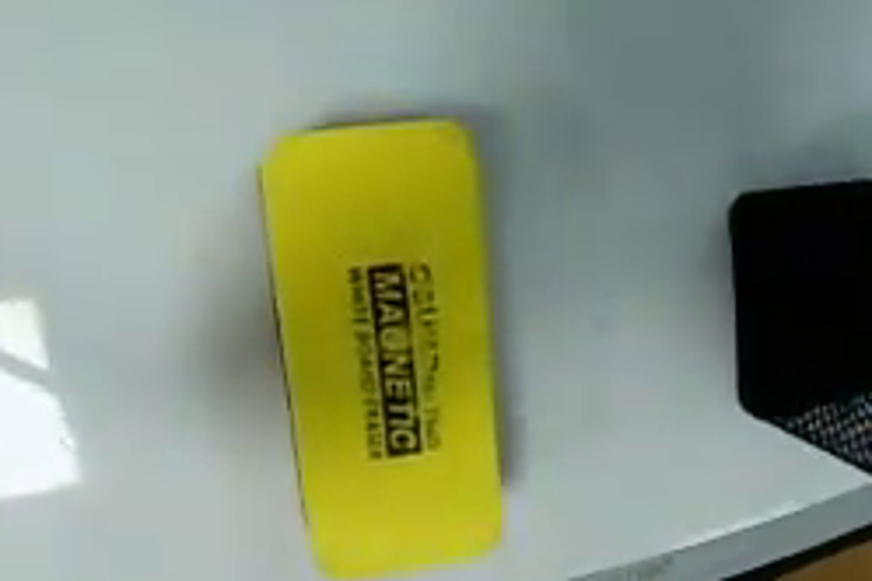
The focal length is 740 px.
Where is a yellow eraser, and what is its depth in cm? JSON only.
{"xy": [376, 225], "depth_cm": 16.1}
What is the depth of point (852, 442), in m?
0.168
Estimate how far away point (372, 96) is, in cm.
18.3
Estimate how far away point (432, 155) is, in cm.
15.9
